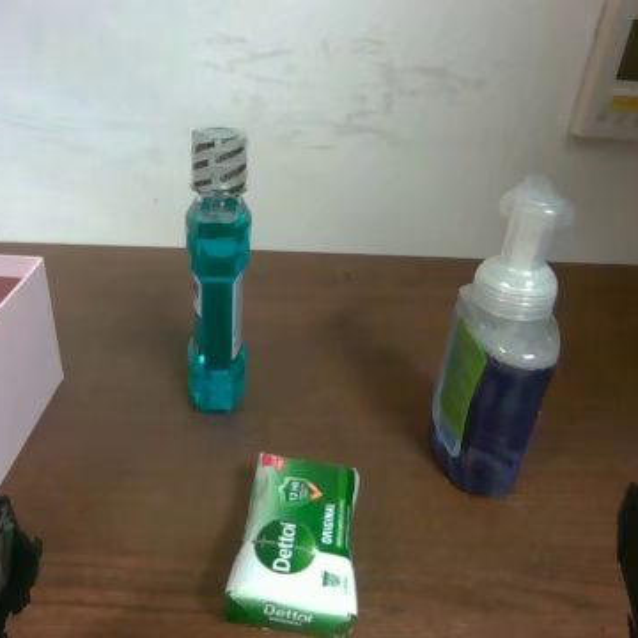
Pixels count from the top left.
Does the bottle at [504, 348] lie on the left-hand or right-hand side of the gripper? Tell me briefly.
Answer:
Right.
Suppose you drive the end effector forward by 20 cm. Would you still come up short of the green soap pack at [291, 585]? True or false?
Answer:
False.
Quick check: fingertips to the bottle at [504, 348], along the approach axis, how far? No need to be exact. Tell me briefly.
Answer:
Looks like 19 cm.
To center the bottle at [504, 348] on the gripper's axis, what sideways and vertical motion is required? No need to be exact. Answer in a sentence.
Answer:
Move 11 cm right and 7 cm down.
